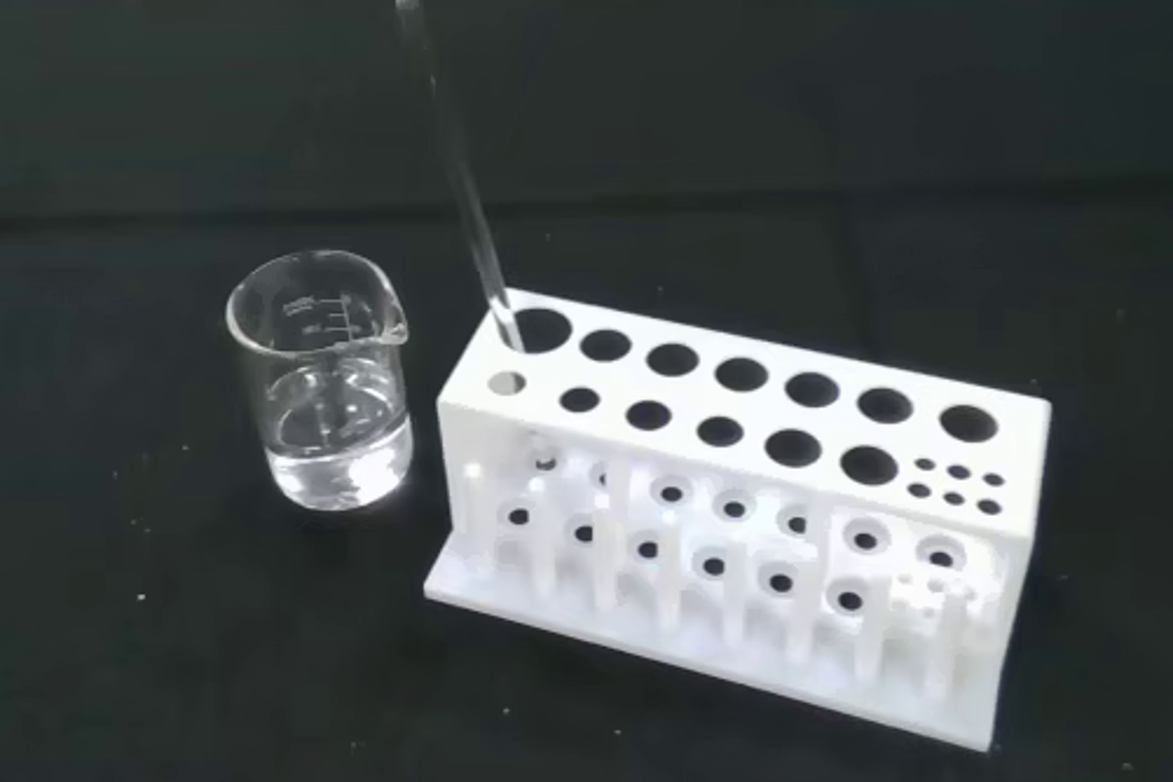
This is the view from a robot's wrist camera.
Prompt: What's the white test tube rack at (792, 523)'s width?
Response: 13.1 centimeters

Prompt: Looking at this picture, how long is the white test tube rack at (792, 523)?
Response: 22.7 centimeters

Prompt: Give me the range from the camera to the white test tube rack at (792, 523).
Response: 54.9 centimeters

